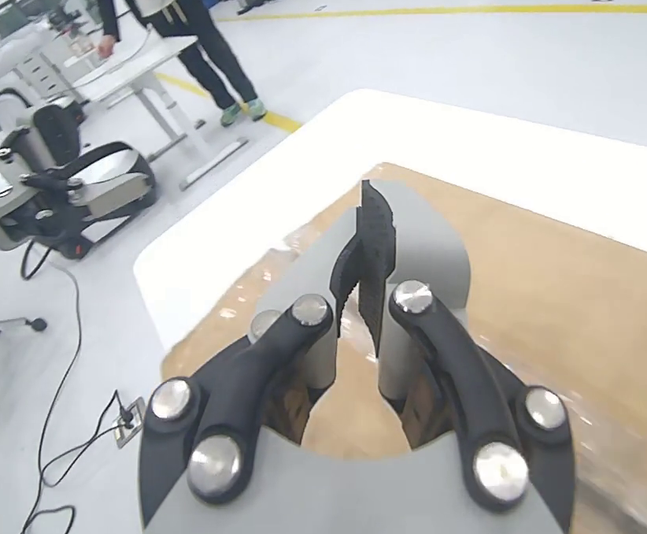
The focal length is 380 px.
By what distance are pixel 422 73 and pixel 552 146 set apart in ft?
5.614

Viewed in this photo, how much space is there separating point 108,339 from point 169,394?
1772 mm

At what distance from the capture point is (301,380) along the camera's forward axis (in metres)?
0.086

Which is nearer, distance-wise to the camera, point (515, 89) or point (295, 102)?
point (515, 89)

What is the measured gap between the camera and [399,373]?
3.64 inches

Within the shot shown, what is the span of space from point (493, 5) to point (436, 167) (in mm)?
2309

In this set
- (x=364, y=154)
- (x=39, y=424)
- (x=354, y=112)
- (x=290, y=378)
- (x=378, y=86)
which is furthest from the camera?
(x=378, y=86)

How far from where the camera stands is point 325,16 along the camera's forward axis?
3.190m

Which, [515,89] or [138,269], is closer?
[138,269]

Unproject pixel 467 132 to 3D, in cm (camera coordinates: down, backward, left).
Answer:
(-20.5, -54.5, -22.0)

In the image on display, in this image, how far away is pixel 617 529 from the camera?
0.440 feet

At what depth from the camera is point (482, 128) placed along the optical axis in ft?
1.755

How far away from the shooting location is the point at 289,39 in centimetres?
313.6

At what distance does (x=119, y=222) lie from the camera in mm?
2150

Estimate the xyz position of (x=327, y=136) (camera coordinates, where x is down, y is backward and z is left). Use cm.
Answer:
(-25.3, -72.1, 0.0)

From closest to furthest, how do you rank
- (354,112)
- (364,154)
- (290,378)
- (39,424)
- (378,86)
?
(290,378) < (364,154) < (354,112) < (39,424) < (378,86)

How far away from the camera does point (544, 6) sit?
1.801 m

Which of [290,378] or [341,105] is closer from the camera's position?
[290,378]

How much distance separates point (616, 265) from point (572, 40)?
2006 mm

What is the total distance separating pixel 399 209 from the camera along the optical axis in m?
0.103

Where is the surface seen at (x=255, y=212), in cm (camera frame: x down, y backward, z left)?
(-9.3, -66.4, 12.1)

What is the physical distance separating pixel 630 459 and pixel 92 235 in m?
2.441

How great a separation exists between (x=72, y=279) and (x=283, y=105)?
1.489 m
